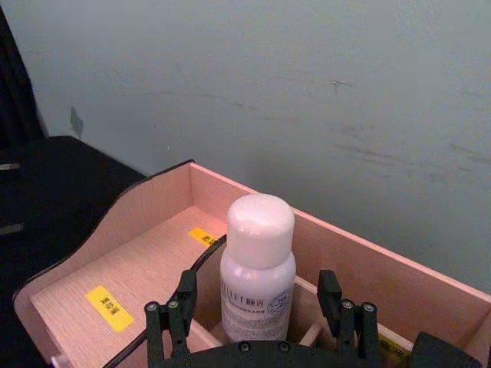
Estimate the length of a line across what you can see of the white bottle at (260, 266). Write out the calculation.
Actual span ≈ 4.2 cm
Opposite edges: (220, 268), (295, 266)
Span in pixels = √((295 − 220)² + (268 − 266)²) = 75 px
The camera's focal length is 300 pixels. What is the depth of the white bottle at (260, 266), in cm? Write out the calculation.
Distance = focal length × actual span ÷ span in pixels = 300 × 4.2 ÷ 75 = 16.8 cm
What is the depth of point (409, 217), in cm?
28.8
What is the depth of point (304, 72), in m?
0.30
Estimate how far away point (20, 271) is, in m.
0.37
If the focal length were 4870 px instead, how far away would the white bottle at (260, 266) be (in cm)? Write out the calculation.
Distance = focal length × actual span ÷ span in pixels = 4870 × 4.2 ÷ 75 = 272.7 cm
